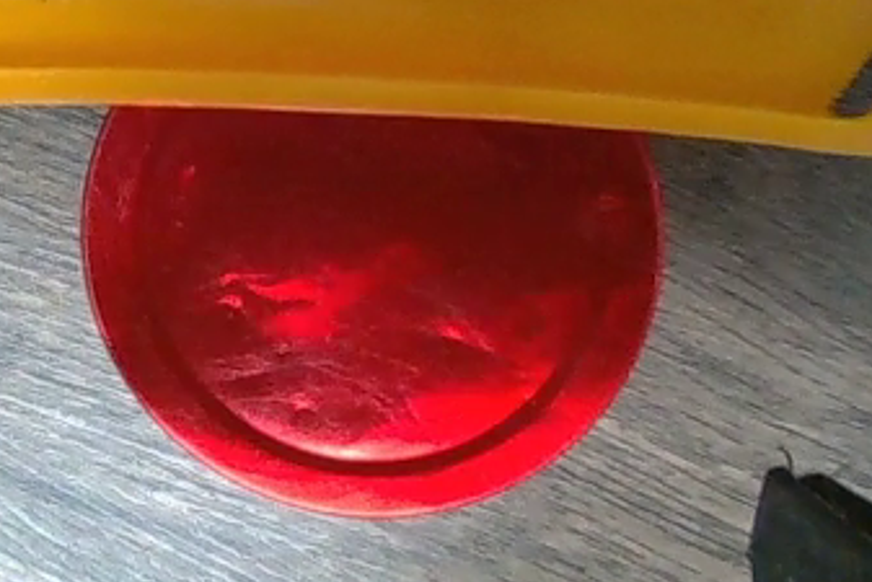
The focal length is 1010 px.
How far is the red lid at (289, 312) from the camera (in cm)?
11.0
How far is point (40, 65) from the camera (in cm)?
8.3
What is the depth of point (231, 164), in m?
0.108
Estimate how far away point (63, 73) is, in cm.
8.3
